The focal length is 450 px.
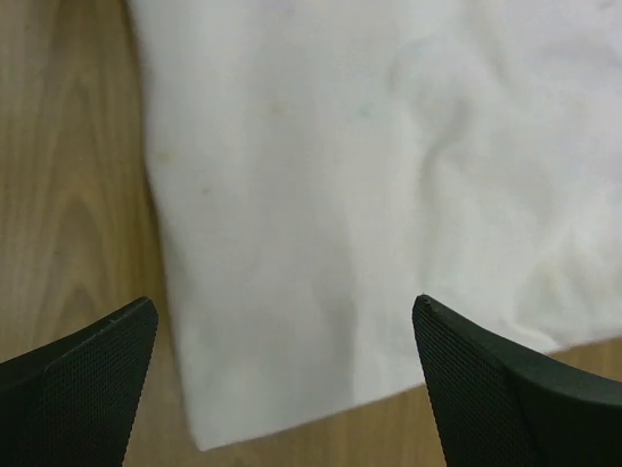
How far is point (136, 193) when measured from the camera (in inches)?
7.14

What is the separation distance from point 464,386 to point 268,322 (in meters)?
0.11

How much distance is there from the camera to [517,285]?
22.8 cm

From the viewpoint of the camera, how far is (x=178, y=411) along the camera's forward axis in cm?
19.4

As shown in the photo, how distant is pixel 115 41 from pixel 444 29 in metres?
0.14

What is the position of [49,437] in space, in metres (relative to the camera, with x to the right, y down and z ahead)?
(-0.051, 0.040, 0.083)

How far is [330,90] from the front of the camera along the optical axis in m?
0.20

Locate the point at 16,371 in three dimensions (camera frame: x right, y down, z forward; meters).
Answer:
(-0.057, 0.027, 0.084)

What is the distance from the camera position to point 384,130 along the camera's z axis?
8.18 inches

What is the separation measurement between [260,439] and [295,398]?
2.8 cm

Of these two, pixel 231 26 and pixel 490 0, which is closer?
pixel 231 26

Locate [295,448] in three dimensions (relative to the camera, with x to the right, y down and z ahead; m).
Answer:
(-0.008, 0.105, 0.214)

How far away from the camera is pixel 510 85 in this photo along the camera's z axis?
0.679 feet

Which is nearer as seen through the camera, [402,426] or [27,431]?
[27,431]

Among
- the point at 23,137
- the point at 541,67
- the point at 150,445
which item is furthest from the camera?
the point at 541,67

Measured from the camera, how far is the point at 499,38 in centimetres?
20.9

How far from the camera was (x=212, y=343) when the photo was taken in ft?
0.63

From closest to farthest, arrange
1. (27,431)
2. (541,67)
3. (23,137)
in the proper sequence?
(27,431) → (23,137) → (541,67)

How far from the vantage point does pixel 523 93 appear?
0.21m

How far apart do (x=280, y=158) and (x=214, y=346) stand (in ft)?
0.28

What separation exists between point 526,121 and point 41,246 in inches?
8.55

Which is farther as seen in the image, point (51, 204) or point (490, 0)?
point (490, 0)

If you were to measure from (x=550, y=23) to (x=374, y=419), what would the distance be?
0.697ft
